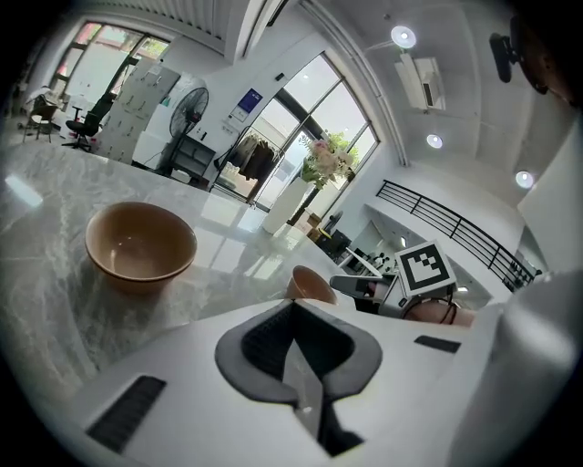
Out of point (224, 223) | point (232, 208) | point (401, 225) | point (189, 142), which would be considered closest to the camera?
point (224, 223)

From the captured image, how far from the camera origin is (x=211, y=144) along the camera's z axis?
214.2cm

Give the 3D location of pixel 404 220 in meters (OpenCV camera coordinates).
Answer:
(3.739, -0.421, 3.830)

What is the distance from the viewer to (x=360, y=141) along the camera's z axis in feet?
12.330

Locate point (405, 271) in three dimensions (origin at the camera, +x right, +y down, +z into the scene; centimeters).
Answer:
(14.8, 5.0, 14.5)

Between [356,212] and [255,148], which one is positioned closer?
[255,148]

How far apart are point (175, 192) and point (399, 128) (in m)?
6.082

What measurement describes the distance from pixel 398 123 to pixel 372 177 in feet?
7.062

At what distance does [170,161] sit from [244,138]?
147.5 centimetres

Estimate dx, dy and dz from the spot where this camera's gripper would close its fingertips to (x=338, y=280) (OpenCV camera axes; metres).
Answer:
(0.077, 0.034, 0.127)

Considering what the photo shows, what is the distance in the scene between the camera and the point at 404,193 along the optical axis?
4.036 m

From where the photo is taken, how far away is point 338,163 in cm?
38.8

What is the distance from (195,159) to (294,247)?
8.895 feet

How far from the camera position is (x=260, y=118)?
2.428 meters

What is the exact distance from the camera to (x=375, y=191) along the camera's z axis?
15.676 feet

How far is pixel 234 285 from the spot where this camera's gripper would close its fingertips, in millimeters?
134

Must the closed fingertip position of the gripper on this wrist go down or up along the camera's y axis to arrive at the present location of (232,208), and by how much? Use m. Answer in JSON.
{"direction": "up", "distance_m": 0.139}

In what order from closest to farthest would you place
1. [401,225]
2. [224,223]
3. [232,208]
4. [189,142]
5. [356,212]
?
1. [224,223]
2. [232,208]
3. [189,142]
4. [401,225]
5. [356,212]

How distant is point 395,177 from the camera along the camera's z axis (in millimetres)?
4407

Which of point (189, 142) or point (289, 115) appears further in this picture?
point (289, 115)

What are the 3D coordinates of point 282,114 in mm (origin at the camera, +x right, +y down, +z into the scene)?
(-204, -2721, 2577)

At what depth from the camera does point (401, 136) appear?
332.9 centimetres

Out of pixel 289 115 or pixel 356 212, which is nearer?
pixel 289 115

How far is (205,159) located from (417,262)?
298.7cm

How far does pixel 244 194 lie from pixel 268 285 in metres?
3.435

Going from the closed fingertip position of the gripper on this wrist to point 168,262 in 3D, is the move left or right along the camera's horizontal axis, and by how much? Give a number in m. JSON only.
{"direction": "left", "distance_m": 0.157}

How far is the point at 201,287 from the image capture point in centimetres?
15.6
